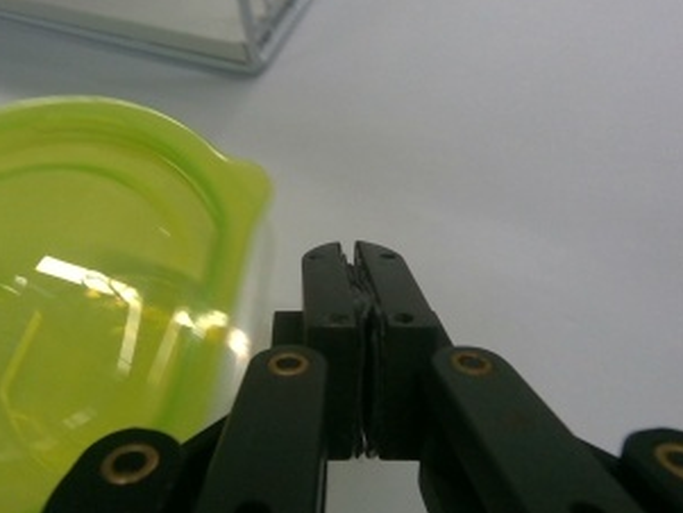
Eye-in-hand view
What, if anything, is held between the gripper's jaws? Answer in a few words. Nothing, the jaws are empty
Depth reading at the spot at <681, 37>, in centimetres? roughly 21.4 centimetres
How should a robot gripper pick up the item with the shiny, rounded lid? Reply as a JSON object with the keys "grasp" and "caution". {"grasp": "open the jaws and grip it gently by the rim or the protruding corner tab", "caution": "avoid squeezing hard or pulling up sharply, as the thin plastic may flex or the lid may come off"}
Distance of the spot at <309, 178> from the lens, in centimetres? roughly 18.5 centimetres
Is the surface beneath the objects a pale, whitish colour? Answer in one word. Yes
